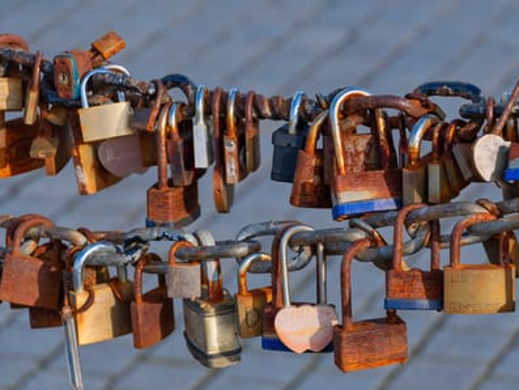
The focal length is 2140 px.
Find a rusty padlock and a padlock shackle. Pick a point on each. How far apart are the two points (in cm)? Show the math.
Rusty padlock: at (366, 331), depth ≈ 123.4 cm
Padlock shackle: at (347, 279), depth ≈ 122.9 cm
Gap across the image ≈ 3.2 cm
Depth gap = 123.4 - 122.9 = 0.5 cm
Straight-line distance = √(gap across the image² + depth gap²) = √(3.2² + 0.5²) = 3.2 cm
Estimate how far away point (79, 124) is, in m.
1.34
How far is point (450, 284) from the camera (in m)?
1.20
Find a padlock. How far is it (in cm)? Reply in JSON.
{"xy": [212, 317], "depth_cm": 129.8}
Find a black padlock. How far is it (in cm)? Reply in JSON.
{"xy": [288, 143], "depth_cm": 126.8}
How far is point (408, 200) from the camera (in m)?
1.21
